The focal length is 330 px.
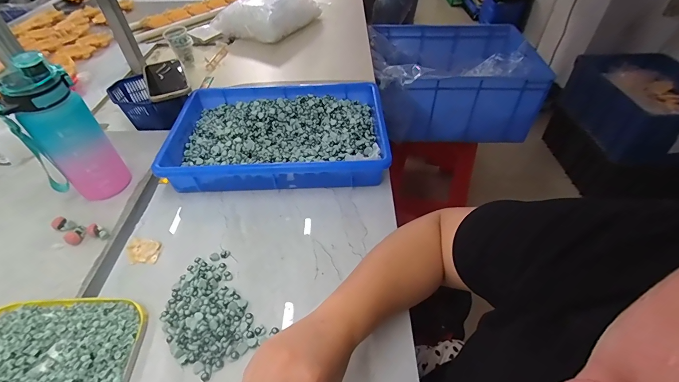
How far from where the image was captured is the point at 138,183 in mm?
587

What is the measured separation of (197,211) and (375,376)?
1.180 feet

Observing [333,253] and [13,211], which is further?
[13,211]

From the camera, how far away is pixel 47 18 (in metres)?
1.132

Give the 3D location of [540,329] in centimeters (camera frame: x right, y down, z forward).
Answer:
(14.4, 10.0, 23.9)

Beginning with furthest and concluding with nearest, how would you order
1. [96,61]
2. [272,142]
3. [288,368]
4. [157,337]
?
1. [96,61]
2. [272,142]
3. [157,337]
4. [288,368]

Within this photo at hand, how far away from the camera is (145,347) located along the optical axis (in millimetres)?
389

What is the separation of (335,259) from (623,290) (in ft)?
1.035

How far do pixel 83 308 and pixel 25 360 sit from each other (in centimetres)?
6.8

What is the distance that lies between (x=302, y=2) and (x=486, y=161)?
118.9 cm

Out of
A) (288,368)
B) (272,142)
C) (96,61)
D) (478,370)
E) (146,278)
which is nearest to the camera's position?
(288,368)

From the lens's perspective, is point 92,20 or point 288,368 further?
point 92,20

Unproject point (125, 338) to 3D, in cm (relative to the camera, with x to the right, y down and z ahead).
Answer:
(-24.6, 17.0, 38.2)

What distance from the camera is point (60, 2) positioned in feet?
3.984

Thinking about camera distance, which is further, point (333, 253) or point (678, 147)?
point (678, 147)

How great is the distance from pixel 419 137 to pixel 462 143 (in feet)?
0.552

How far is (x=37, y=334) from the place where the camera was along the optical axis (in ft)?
1.273

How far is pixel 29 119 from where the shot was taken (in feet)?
1.435

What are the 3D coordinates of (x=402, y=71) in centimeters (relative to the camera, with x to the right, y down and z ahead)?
(17.4, -33.2, 92.2)

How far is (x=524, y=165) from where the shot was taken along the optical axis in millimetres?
1731

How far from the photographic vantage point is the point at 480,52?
1251 millimetres

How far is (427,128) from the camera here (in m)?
1.076

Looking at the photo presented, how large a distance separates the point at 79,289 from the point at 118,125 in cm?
40.3
